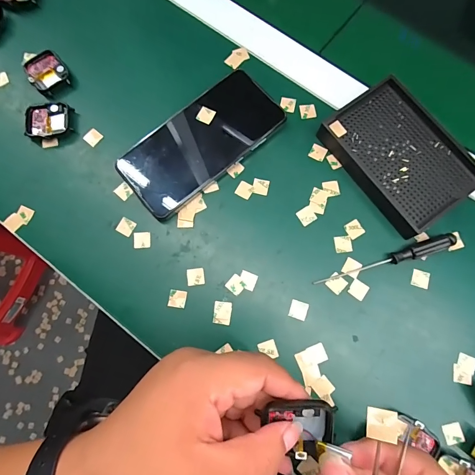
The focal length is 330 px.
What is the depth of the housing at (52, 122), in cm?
33.6
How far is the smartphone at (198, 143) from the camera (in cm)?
32.5
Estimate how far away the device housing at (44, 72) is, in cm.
34.8
